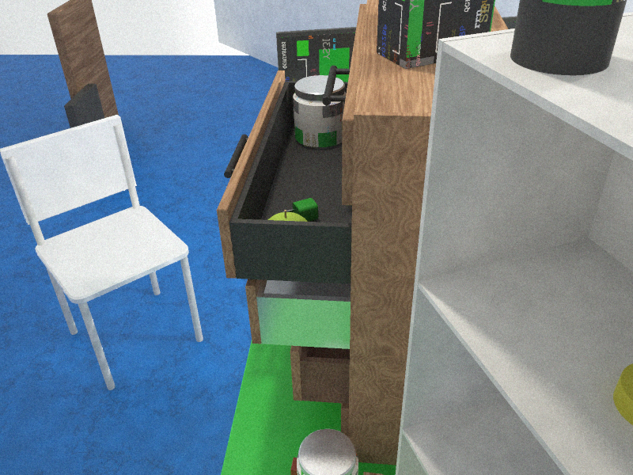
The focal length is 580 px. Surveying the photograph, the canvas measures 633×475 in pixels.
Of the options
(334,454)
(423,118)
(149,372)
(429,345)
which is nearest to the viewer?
(423,118)

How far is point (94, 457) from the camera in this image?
1.936 metres

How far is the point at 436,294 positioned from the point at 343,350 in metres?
0.407

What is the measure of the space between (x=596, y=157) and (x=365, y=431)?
0.503 meters

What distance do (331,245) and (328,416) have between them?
0.402 meters

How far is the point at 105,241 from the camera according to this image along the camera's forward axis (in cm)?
215.4

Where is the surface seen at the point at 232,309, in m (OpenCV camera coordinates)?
(-0.366, 0.314, 2.513)

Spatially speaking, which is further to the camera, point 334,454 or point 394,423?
point 394,423

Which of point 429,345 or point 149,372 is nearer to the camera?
point 429,345

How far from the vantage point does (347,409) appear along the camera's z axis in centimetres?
82.6

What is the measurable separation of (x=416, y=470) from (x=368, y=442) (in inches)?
5.24

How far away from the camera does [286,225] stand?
65.2 cm

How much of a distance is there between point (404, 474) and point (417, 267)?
328 mm

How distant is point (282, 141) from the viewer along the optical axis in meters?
0.960

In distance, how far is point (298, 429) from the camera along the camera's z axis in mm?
927

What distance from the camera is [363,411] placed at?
80.6 centimetres

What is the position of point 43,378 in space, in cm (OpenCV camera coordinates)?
(-104.8, 54.2, 222.1)

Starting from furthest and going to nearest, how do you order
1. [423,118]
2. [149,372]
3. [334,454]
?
1. [149,372]
2. [334,454]
3. [423,118]

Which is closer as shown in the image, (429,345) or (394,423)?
(429,345)

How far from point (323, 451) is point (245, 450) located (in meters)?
0.181

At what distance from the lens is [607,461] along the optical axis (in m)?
0.381

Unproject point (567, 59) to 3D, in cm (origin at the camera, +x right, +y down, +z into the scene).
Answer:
(14.9, -10.5, 34.3)

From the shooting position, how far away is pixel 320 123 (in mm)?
941
